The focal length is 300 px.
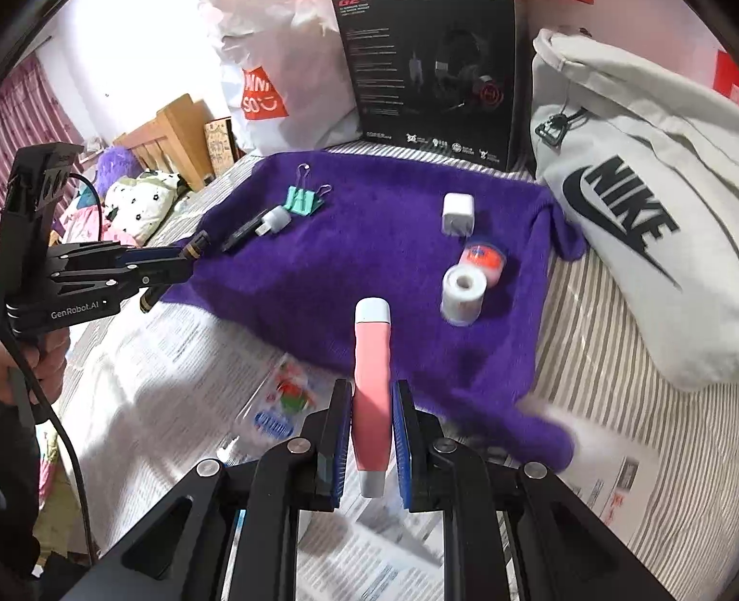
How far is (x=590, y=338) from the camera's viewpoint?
178mm

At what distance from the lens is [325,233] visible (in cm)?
27.8

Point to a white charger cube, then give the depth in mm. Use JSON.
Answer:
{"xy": [458, 212], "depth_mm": 230}

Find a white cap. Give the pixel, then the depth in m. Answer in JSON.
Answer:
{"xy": [372, 311], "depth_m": 0.132}

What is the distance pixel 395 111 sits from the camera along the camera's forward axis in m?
0.322

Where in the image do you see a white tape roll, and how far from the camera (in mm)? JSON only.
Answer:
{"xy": [463, 289], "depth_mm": 191}

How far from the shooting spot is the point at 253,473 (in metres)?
0.066

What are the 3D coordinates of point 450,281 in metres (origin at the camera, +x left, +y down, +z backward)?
(-0.053, -0.012, -0.187)

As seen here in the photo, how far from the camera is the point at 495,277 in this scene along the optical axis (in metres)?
0.202

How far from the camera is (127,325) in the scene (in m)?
0.271

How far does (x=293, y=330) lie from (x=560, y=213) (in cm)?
23.0

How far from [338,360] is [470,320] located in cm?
9.5

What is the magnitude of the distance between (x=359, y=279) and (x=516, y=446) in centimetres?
16.8

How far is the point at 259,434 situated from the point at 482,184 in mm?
271

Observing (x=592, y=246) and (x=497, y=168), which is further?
(x=497, y=168)

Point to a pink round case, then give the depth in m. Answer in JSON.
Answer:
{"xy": [483, 258], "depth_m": 0.205}

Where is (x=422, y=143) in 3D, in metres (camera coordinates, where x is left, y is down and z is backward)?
(-0.069, -0.205, -0.343)

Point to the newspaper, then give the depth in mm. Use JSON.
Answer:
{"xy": [173, 371], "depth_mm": 224}

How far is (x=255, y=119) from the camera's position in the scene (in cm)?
34.0

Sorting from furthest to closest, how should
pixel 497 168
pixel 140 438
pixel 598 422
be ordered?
pixel 497 168
pixel 140 438
pixel 598 422

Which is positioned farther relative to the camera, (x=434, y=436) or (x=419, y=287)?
(x=419, y=287)

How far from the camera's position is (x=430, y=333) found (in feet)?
0.659
